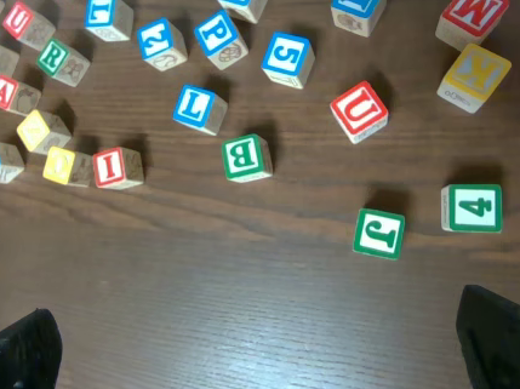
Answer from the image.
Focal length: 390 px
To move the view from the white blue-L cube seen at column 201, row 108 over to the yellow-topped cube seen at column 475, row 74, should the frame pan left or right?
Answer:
right
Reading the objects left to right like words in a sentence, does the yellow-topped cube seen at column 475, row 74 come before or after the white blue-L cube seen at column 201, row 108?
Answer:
after
